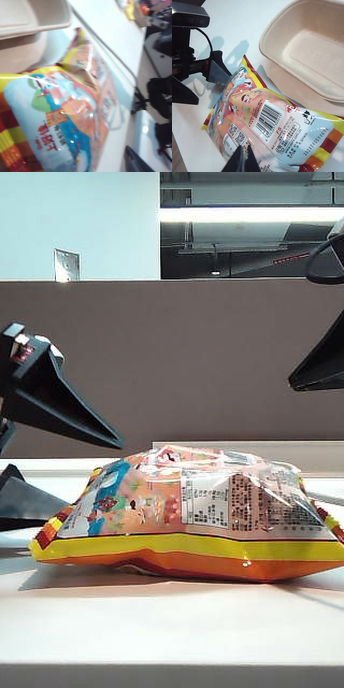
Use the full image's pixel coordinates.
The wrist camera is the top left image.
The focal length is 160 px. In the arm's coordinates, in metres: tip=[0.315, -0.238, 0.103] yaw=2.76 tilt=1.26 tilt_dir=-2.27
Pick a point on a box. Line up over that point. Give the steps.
Box: pixel (12, 17)
Where the gripper would land: (47, 155)
Offset right in the picture ≈ -0.041 m
Offset up in the picture ≈ 0.157 m
Picture right, in the arm's axes = (cos(yaw), sin(yaw)) = (cos(2.76), sin(2.76)) = (-0.928, 0.372)
Picture up, in the arm's axes = (-sin(yaw), cos(yaw)) = (-0.372, -0.928)
Move = offset right × picture right + offset up × picture up = -0.041 × (-0.928, 0.372) + 0.157 × (-0.372, -0.928) = (-0.020, -0.161) m
Target = tip + move = (0.315, -0.238) + (-0.020, -0.161) = (0.295, -0.399) m
Length of the move = √((-0.020)² + (-0.161)²) = 0.162 m
Lined up before the move (within 0.02 m)? 0.162 ≥ 0.02, so no
